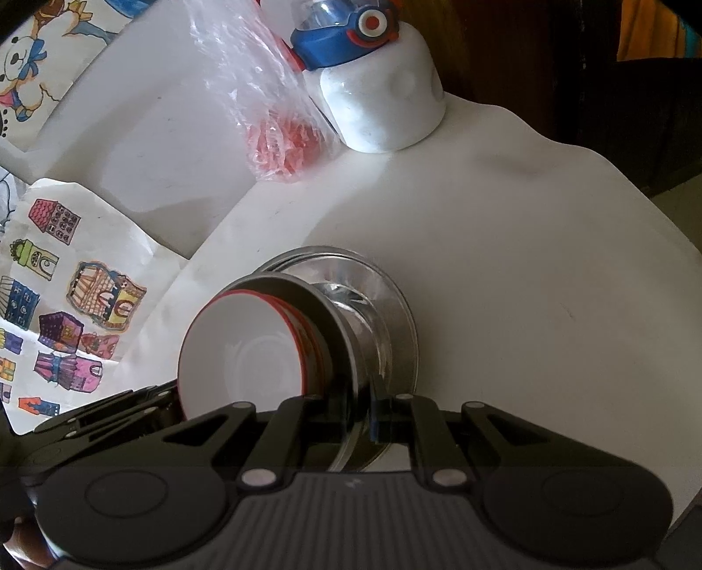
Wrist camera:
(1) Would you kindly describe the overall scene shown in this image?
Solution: A black gripper extends from the bottom of the view toward nested dishware, including a white bowl with a red rim and shiny metal pieces, on a pale surface. A clear plastic bag and a white object with a blue top are near the upper edge. Sheets printed with colorful cartoon buildings and a bear-like figure appear on the left.
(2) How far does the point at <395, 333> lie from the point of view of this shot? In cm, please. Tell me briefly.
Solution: 17.5 centimeters from the camera.
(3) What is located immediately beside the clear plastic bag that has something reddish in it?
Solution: A white container with a blue top
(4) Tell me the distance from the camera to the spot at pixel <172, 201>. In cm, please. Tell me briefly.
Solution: The spot at pixel <172, 201> sits about 30.0 centimeters away.
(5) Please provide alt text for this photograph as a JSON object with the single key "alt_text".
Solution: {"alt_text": "A black gripper reaches toward a stack of bowls and shiny metal dishware on a pale surface."}
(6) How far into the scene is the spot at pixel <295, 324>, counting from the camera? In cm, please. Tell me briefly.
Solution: I'd estimate 13.1 centimeters.
